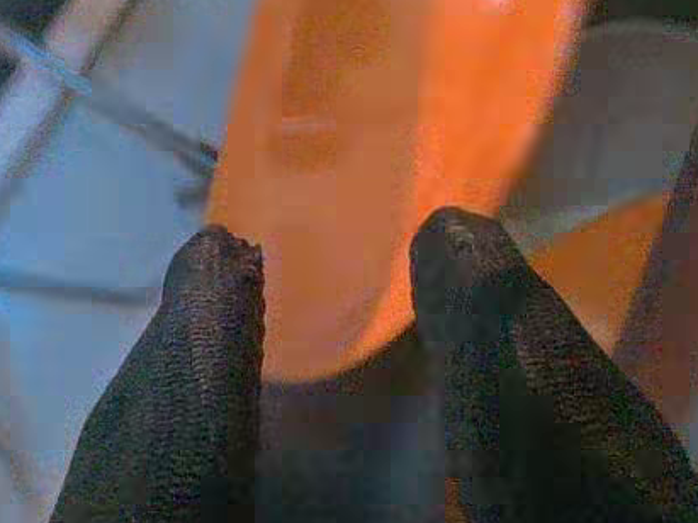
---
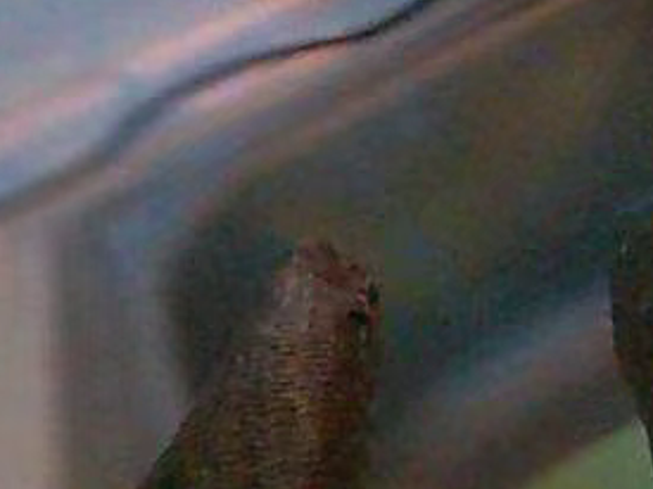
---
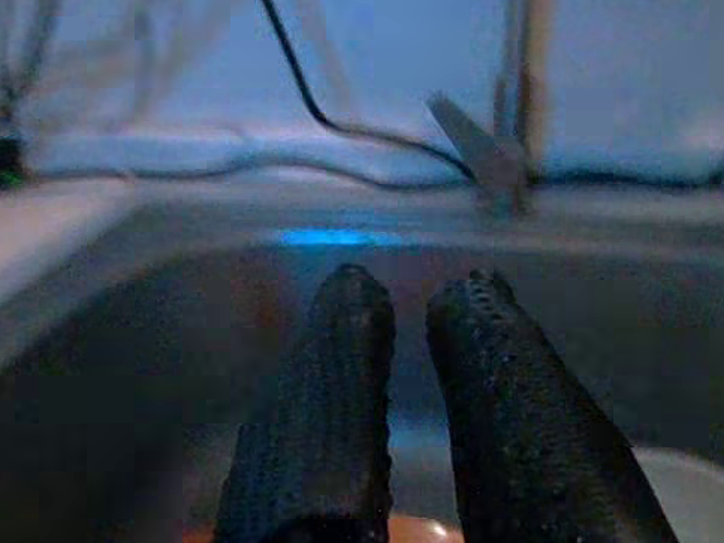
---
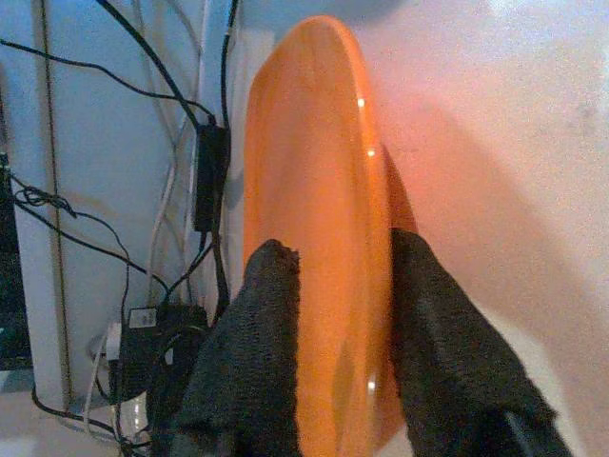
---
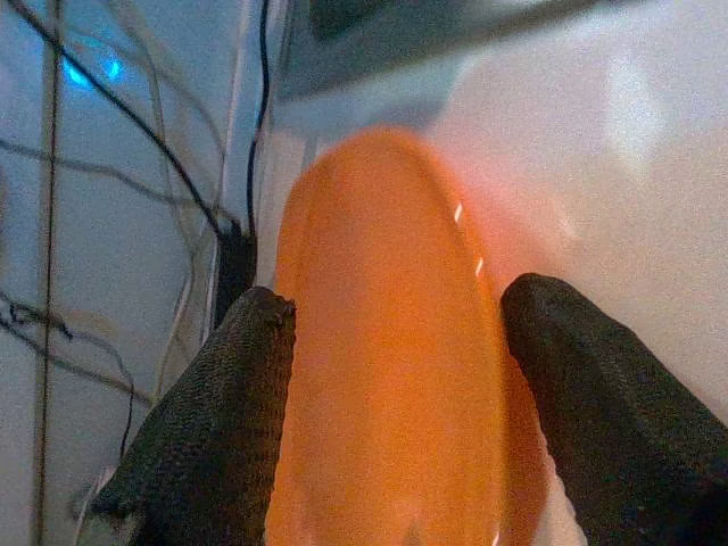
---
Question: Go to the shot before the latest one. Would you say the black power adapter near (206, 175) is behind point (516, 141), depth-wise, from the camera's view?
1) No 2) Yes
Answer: 2

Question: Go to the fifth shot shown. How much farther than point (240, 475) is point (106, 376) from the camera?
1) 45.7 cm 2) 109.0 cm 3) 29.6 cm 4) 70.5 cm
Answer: 1

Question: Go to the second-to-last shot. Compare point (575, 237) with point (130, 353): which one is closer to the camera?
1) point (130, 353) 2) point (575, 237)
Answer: 2

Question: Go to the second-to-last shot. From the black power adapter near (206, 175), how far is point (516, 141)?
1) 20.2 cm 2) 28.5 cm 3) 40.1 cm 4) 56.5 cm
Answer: 3

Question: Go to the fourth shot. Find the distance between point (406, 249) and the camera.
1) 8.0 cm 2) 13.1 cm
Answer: 1

